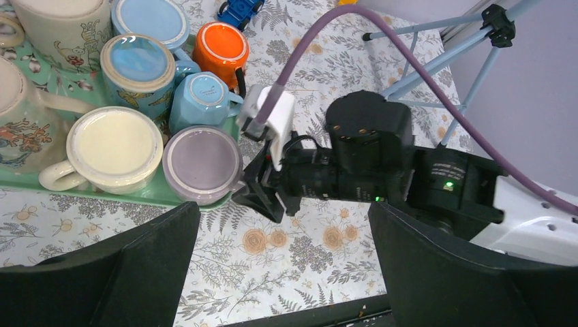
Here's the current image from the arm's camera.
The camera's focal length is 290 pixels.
(1) To get the green tray at [81, 86] out of the picture by the shortest sideways route, do I slide it left or right?
Solution: left
(2) If the robot kept only the left half of the image, would the part of the green tray at [81, 86] still be visible?
Solution: yes
(3) Would pushing the light blue mug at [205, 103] toward the gripper mean moving it leftward in the camera's view?
Solution: no
